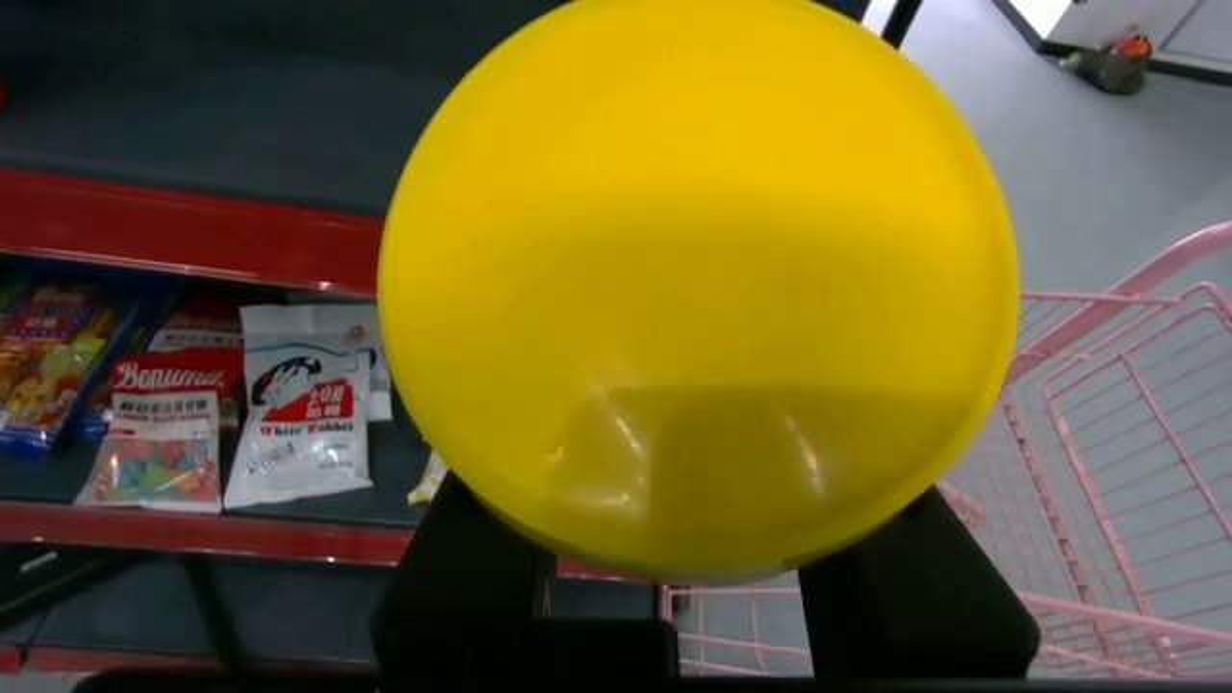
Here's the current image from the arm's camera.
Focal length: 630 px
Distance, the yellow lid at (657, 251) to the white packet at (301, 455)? Approximately 0.664 m
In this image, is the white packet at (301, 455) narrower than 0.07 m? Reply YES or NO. NO
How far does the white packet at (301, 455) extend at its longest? Approximately 0.175 m
